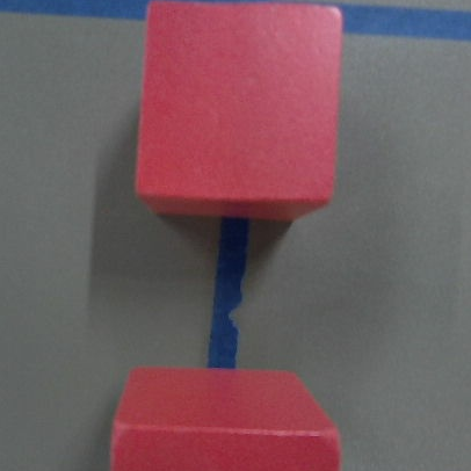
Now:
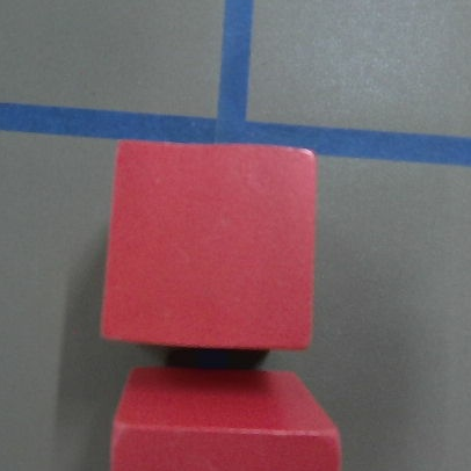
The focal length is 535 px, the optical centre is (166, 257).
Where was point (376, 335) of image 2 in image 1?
[393, 211]
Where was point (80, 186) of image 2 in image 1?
[106, 68]
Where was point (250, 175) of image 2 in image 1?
[277, 34]
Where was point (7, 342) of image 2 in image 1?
[41, 221]
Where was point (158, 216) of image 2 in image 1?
[188, 76]
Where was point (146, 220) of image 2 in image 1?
[177, 80]
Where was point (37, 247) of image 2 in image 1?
[66, 129]
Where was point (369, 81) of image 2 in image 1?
out of view
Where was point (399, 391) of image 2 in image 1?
[413, 263]
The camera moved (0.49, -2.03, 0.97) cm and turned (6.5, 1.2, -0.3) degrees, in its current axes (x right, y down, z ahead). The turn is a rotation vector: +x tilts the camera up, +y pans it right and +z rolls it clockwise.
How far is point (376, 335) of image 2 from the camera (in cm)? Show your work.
Match in image 1: (393, 211)
Lens distortion: small
Without the rotation = (393, 211) rotated by (-6.5, -1.2, 0.3) degrees = (379, 273)
Parallax in y = 273 - 335 = -62 px
Pixels from centre = 273 - 257 = 16 px
Depth = (focal length · move down - pixels from centre · move ahead) / parallax = (535 · (-2.03) - 16 · 0.97) / (-62) = (-1086.05 - 15.52) / (-62) = -1101.57 / (-62) = 17.8 cm
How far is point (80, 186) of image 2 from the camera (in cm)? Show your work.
Match in image 1: (106, 68)
Lens distortion: small
Without the rotation = (106, 68) rotated by (-6.5, -1.2, 0.3) degrees = (98, 133)
Parallax in y = 133 - 186 = -53 px
Pixels from centre = 133 - 257 = -124 px
Depth = (focal length · move down - pixels from centre · move ahead) / parallax = (535 · (-2.03) - (-124) · 0.97) / (-53) = (-1086.05 - (-120.28)) / (-53) = -965.77 / (-53) = 18.2 cm
